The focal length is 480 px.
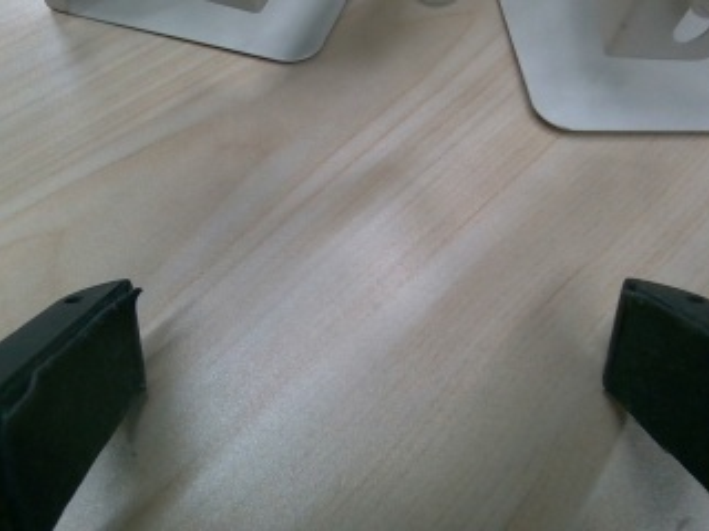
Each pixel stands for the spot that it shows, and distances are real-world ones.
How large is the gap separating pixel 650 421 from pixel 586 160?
7.1cm

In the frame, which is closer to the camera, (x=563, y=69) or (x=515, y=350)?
(x=515, y=350)

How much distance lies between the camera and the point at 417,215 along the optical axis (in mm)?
116

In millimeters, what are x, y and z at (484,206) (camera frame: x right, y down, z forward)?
(31, -14, 118)

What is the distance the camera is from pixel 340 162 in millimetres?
122

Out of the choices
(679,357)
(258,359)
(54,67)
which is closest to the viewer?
(679,357)

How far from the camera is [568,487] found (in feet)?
0.297

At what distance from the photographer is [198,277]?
0.105 metres

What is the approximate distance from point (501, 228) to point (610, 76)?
6.3 centimetres

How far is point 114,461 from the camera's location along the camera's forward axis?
87 mm

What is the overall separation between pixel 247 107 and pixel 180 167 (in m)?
0.025

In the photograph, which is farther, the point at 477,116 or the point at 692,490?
the point at 477,116

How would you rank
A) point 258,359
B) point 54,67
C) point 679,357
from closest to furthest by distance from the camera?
point 679,357, point 258,359, point 54,67

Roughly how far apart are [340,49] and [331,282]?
0.075m

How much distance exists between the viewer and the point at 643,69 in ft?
0.463

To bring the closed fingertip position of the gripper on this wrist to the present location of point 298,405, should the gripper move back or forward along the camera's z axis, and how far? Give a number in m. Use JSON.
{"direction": "back", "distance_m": 0.020}

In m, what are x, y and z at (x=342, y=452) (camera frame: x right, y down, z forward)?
(-0.002, 0.035, 0.090)

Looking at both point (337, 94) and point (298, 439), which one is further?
point (337, 94)

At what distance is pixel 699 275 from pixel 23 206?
0.518 feet

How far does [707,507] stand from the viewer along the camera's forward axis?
91 millimetres

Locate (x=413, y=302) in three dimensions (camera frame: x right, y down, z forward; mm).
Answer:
(13, 8, 105)

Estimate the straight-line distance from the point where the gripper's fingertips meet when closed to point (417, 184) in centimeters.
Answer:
3.1

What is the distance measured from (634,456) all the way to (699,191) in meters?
0.070

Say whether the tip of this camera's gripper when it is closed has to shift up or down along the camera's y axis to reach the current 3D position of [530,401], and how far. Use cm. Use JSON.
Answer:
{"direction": "down", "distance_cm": 2.0}

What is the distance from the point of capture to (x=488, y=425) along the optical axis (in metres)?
0.095

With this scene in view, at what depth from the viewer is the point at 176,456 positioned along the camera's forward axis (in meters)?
0.088

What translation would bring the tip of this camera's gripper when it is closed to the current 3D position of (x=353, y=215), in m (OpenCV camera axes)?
(-0.003, -0.019, 0.001)
